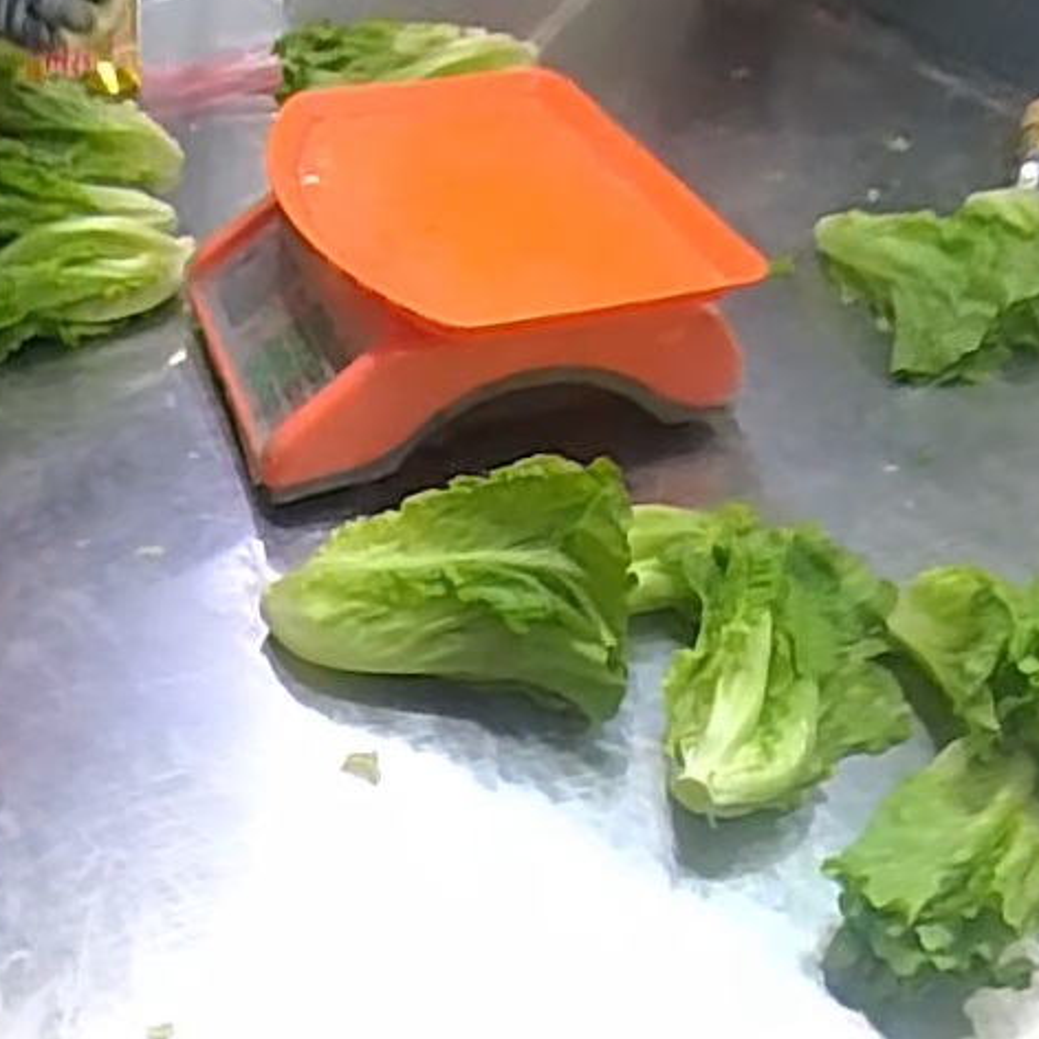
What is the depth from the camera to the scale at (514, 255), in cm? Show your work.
Edges: (213, 372), (767, 258)
Physical size across the view ≈ 34.9 cm
Apparent size = √((767 − 213)² + (372 − 258)²) = 566 px
Focal length ≈ 1310 px
Depth = focal length × physical size / apparent size = 1310 × 34.9 / 566 = 80.8 cm
